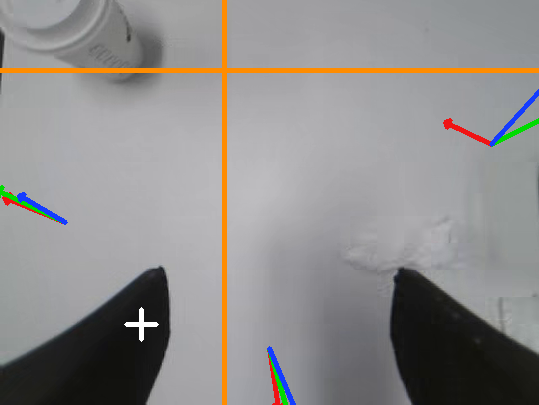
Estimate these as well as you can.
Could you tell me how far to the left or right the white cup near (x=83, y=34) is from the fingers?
14 cm left

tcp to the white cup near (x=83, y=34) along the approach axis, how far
Roughly 21 cm

